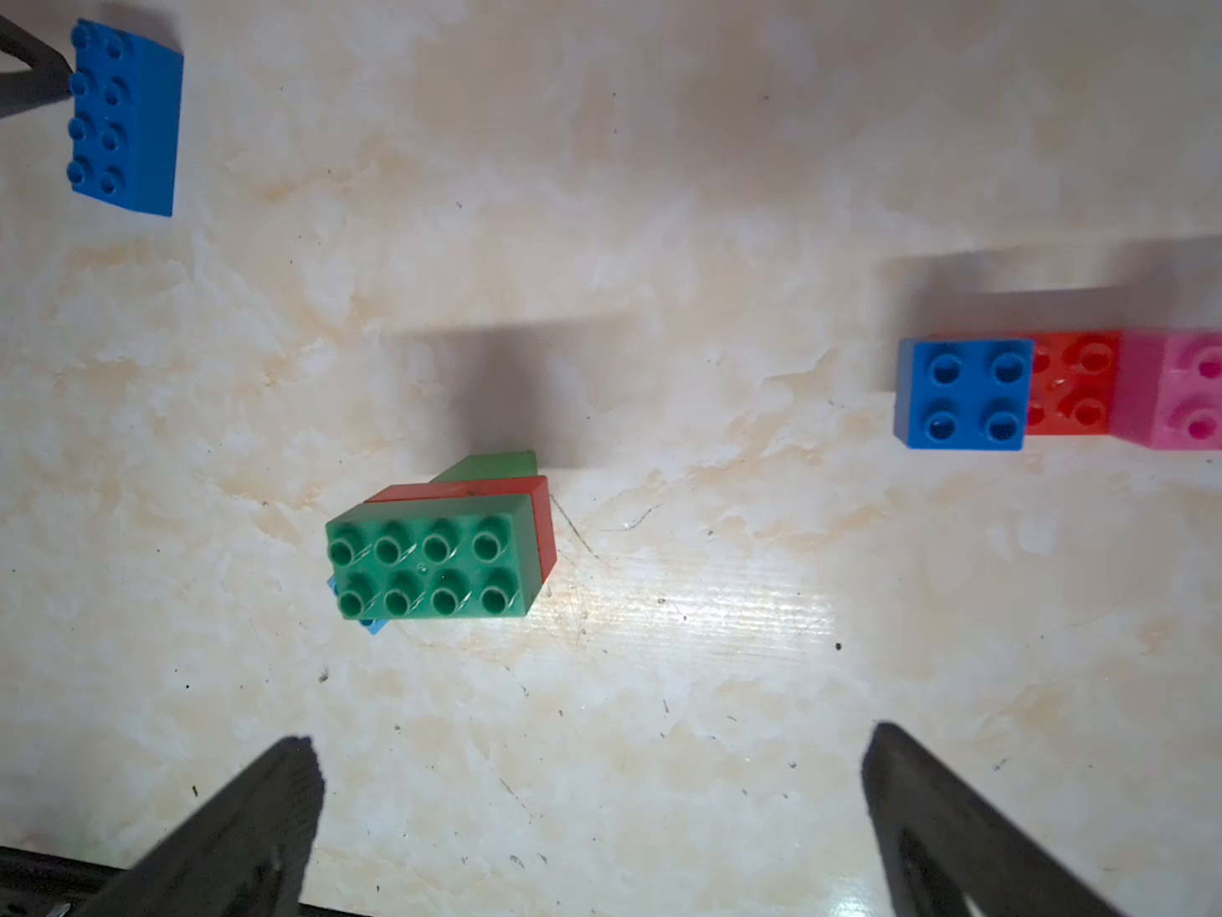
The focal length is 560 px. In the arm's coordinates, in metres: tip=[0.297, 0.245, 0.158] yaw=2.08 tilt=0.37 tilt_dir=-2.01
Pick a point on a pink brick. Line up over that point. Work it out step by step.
Pink brick: pixel (1204, 384)
Where the gripper would land: (673, 514)
Offset right in the image ≈ 0.153 m
Offset up in the image ≈ 0.057 m
Image right, in the arm's axes = (cos(yaw), sin(yaw)) = (cos(2.08), sin(2.08)) = (-0.487, 0.873)
Image up, in the arm's axes = (-sin(yaw), cos(yaw)) = (-0.873, -0.487)
Move = offset right · image right + offset up · image up = 0.153 · (-0.487, 0.873) + 0.057 · (-0.873, -0.487) = (-0.124, 0.106) m
Target = tip + move = (0.297, 0.245) + (-0.124, 0.106) = (0.173, 0.351) m
Length of the move = √((-0.124)² + 0.106²) = 0.163 m
Lined up already (within 0.02 m)? 0.163 ≥ 0.02, so no
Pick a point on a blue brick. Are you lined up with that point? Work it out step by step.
Blue brick: pixel (126, 80)
Where the gripper would land: (673, 514)
Offset right in the image ≈ -0.221 m
Offset up in the image ≈ 0.164 m
Image right, in the arm's axes = (cos(yaw), sin(yaw)) = (cos(2.08), sin(2.08)) = (-0.487, 0.873)
Image up, in the arm's axes = (-sin(yaw), cos(yaw)) = (-0.873, -0.487)
Move = offset right · image right + offset up · image up = -0.221 · (-0.487, 0.873) + 0.164 · (-0.873, -0.487) = (-0.036, -0.273) m
Target = tip + move = (0.297, 0.245) + (-0.036, -0.273) = (0.261, -0.028) m
Length of the move = √((-0.036)² + (-0.273)²) = 0.275 m
Lined up (within 0.02 m)? 0.275 ≥ 0.02, so no
